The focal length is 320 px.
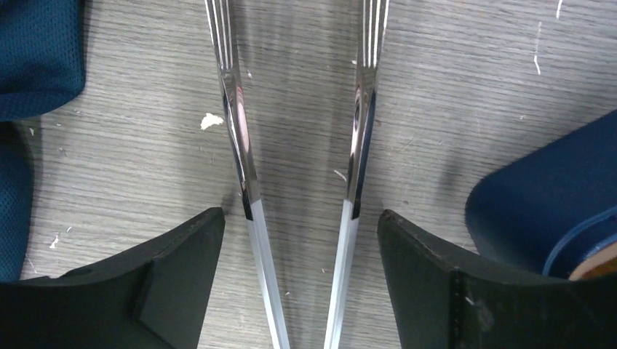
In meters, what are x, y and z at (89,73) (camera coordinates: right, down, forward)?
(-0.094, -0.046, 0.135)

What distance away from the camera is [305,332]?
0.573 ft

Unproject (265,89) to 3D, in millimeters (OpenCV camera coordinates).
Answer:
(-17, -39, 137)

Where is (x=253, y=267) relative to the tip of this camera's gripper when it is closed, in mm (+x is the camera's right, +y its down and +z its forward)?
(-23, 28, 14)

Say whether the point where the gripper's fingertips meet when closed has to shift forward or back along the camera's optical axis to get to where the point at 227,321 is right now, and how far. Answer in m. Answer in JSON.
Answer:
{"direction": "forward", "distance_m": 0.024}

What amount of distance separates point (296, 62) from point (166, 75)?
0.185 feet

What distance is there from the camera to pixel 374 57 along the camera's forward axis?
0.13m

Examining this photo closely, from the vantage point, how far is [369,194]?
151 millimetres

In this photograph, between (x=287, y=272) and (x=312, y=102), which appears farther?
(x=287, y=272)

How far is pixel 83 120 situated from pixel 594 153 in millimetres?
215

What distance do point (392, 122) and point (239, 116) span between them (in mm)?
68

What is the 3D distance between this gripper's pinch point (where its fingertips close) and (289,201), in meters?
0.009

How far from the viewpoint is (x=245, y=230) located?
0.514 feet

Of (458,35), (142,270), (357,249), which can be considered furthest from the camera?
(357,249)

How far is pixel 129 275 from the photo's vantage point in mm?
72

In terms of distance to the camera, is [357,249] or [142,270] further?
[357,249]

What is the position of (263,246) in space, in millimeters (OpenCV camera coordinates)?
(-21, 34, 158)

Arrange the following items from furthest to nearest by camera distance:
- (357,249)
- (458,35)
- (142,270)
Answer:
(357,249) > (458,35) > (142,270)

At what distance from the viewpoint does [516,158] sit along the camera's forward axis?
0.474 ft

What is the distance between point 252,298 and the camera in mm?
168

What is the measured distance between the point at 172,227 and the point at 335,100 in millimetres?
100

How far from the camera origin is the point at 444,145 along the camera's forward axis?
143 millimetres

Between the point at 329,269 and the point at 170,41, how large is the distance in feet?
0.42

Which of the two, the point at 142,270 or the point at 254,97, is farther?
the point at 254,97

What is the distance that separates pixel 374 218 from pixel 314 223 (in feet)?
0.10

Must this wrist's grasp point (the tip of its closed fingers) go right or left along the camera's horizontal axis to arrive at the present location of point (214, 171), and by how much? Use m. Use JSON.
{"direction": "left", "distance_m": 0.040}

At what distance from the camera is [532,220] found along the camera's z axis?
112 millimetres
